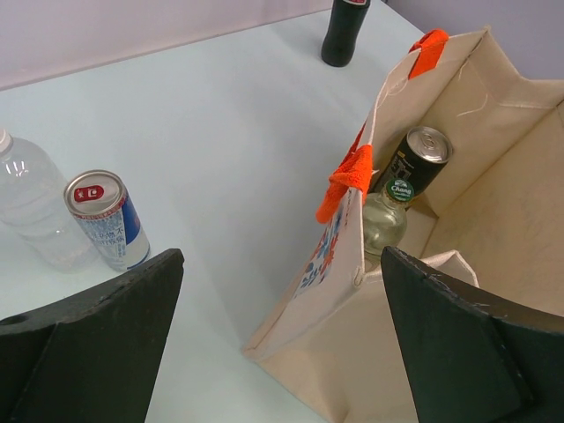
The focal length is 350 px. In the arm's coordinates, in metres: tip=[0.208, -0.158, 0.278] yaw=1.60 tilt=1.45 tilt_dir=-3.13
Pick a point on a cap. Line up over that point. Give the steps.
Cap: pixel (400, 191)
Spot straight below the gripper: (252, 363)
Offset right in the picture ≈ 0.123 m
Offset up in the picture ≈ 0.121 m
Picture right, in the arm's axes = (cos(yaw), sin(yaw)) = (cos(1.60), sin(1.60)) = (-0.029, 1.000)
Picture up, in the arm's axes = (-sin(yaw), cos(yaw)) = (-1.000, -0.029)
Move = offset right × picture right + offset up × picture up = 0.123 × (-0.029, 1.000) + 0.121 × (-1.000, -0.029) = (-0.125, 0.119) m
Goal = tip + move = (0.208, -0.158) + (-0.125, 0.119) = (0.083, -0.039) m
Distance to move = √((-0.125)² + 0.119²) = 0.173 m
Lined up before moving (within 0.02 m)? 0.173 ≥ 0.02, so no
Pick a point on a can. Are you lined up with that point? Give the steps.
Can: pixel (97, 196)
Spot straight below the gripper: (252, 363)
Offset right in the picture ≈ -0.154 m
Offset up in the picture ≈ 0.118 m
Picture right, in the arm's axes = (cos(yaw), sin(yaw)) = (cos(1.60), sin(1.60)) = (-0.029, 1.000)
Picture up, in the arm's axes = (-sin(yaw), cos(yaw)) = (-1.000, -0.029)
Move = offset right × picture right + offset up × picture up = -0.154 × (-0.029, 1.000) + 0.118 × (-1.000, -0.029) = (-0.114, -0.157) m
Goal = tip + move = (0.208, -0.158) + (-0.114, -0.157) = (0.094, -0.315) m
Distance to move = √((-0.114)² + (-0.157)²) = 0.194 m
Lined up (within 0.02 m)? 0.194 ≥ 0.02, so no
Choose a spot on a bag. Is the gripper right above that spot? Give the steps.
Bag: pixel (492, 206)
Spot straight below the gripper: (252, 363)
Offset right in the picture ≈ 0.250 m
Offset up in the picture ≈ 0.142 m
Picture right, in the arm's axes = (cos(yaw), sin(yaw)) = (cos(1.60), sin(1.60)) = (-0.029, 1.000)
Picture up, in the arm's axes = (-sin(yaw), cos(yaw)) = (-1.000, -0.029)
Move = offset right × picture right + offset up × picture up = 0.250 × (-0.029, 1.000) + 0.142 × (-1.000, -0.029) = (-0.149, 0.246) m
Goal = tip + move = (0.208, -0.158) + (-0.149, 0.246) = (0.059, 0.088) m
Distance to move = √((-0.149)² + 0.246²) = 0.288 m
Lined up (within 0.02 m)? 0.288 ≥ 0.02, so no
